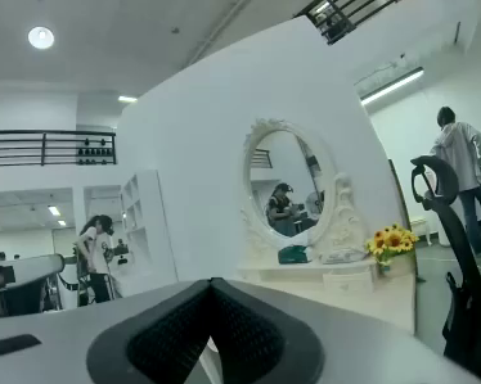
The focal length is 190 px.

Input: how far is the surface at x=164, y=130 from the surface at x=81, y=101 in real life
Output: 3.99 m.
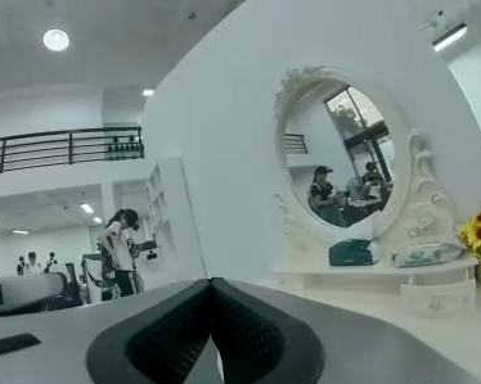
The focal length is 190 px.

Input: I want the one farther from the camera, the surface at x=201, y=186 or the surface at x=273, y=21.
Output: The surface at x=201, y=186.
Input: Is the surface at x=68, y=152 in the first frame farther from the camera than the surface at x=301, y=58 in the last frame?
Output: Yep.
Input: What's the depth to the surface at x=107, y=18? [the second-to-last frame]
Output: 2.61 m.
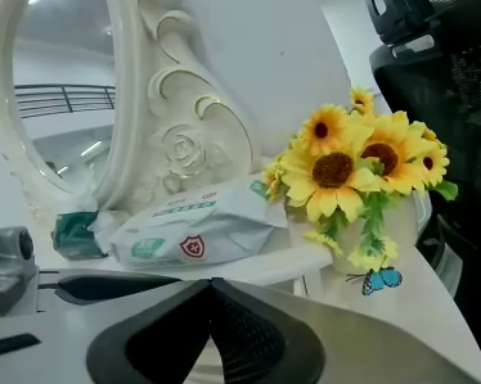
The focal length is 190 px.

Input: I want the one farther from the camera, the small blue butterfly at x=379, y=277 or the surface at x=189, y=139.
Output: The surface at x=189, y=139.
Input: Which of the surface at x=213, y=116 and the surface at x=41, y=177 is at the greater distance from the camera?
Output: The surface at x=41, y=177.
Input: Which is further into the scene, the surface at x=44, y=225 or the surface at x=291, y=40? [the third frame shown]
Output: The surface at x=44, y=225.
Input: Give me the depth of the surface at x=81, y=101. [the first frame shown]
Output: 3.70 m.
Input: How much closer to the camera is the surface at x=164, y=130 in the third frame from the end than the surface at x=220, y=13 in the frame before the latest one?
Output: 1.68 m.
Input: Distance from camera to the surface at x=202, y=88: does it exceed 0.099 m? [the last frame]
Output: Yep.
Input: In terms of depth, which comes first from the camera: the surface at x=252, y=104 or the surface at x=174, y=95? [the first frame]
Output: The surface at x=252, y=104.
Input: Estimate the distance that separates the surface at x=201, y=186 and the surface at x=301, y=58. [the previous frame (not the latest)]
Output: 1.23 m.
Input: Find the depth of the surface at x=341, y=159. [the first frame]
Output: 0.82 m.
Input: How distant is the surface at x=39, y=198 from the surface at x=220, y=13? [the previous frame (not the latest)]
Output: 5.92 m.
